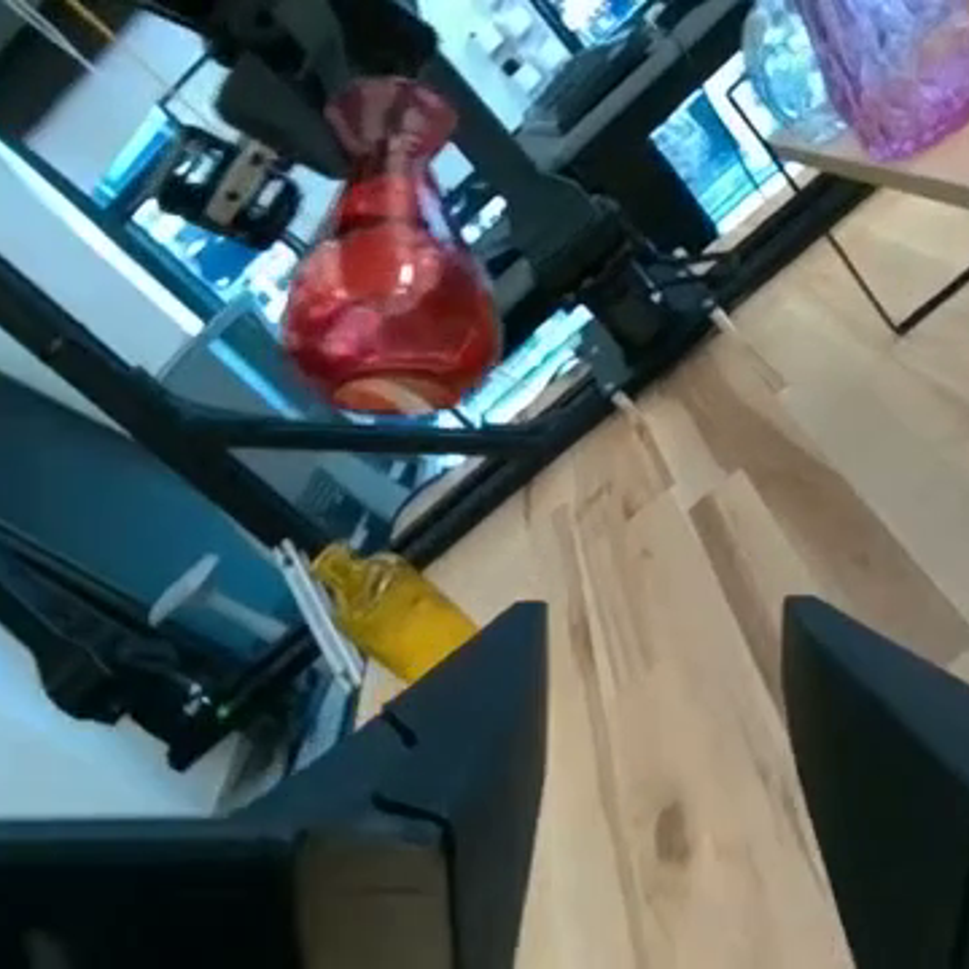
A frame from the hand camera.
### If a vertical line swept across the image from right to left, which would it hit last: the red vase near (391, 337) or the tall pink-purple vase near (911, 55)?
The red vase.

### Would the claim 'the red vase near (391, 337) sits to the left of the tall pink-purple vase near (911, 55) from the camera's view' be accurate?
Yes.

